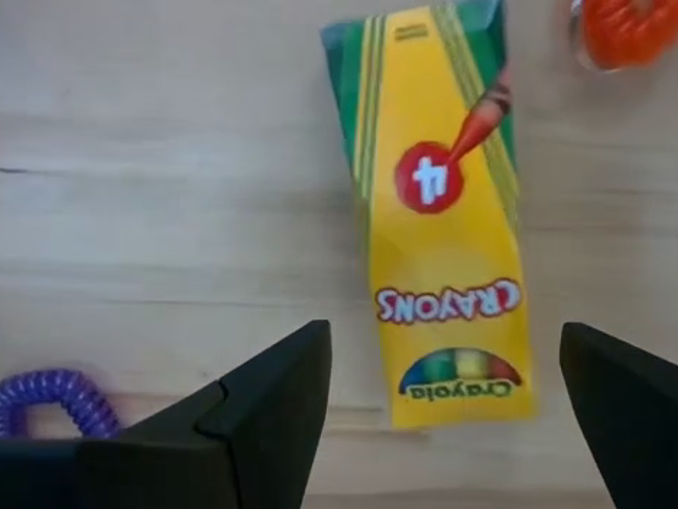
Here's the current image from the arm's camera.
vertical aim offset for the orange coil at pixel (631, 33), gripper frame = up by 7 centimetres
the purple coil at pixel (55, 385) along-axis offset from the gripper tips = 2 centimetres
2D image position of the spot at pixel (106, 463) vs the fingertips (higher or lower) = lower
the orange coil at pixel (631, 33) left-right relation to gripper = right
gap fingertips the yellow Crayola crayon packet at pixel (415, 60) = 6 centimetres
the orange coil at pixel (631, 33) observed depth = 10 centimetres
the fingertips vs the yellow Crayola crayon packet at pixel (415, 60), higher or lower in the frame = lower
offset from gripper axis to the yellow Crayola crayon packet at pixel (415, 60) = left by 1 centimetre, up by 6 centimetres
